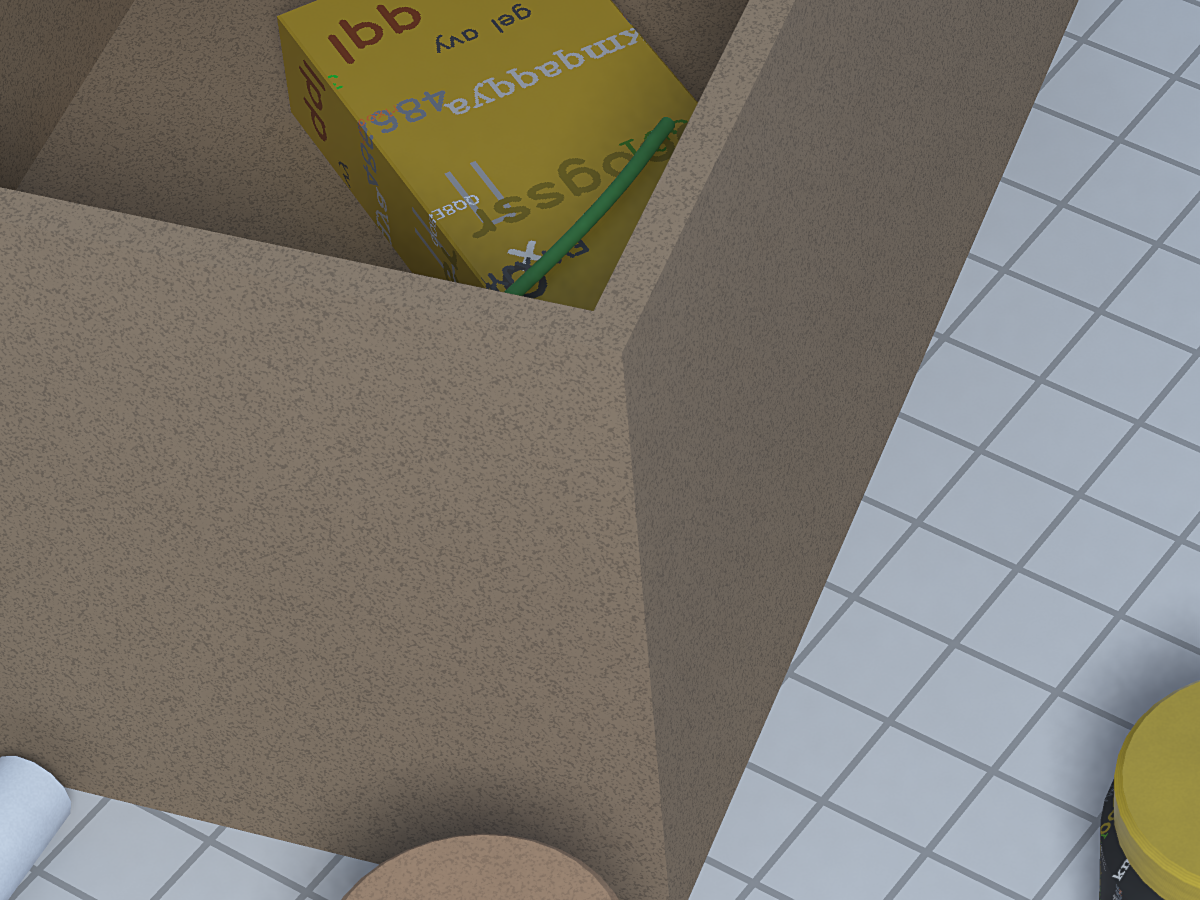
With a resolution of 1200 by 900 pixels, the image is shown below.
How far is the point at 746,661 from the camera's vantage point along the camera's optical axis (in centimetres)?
131.6

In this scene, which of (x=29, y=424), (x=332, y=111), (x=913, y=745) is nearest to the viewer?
(x=29, y=424)

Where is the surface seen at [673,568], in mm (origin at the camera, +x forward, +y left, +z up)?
(1226, -18, -30)

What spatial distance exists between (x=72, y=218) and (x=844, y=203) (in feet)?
0.762

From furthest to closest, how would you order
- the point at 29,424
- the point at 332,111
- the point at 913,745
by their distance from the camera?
1. the point at 332,111
2. the point at 913,745
3. the point at 29,424

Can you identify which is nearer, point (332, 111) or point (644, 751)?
point (644, 751)

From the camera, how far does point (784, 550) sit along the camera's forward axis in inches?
52.41

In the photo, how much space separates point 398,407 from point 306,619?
0.095 meters

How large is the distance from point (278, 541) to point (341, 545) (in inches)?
0.71

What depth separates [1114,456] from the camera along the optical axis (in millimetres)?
1411

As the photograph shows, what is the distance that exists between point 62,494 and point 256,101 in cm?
30.6

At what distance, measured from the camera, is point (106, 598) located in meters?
1.282

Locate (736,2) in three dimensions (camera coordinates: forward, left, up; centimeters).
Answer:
(155.3, -4.3, 14.2)

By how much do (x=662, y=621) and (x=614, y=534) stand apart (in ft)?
0.143

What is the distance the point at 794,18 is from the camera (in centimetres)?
122.7

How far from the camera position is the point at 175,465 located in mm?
1231

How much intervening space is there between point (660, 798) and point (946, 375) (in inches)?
8.93

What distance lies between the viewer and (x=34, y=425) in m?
1.240

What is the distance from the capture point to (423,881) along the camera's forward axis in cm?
113.2

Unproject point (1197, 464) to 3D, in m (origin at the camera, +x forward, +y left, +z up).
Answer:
(1.407, -0.171, -0.004)

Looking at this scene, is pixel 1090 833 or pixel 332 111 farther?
pixel 332 111

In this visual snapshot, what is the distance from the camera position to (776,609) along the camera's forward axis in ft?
4.384
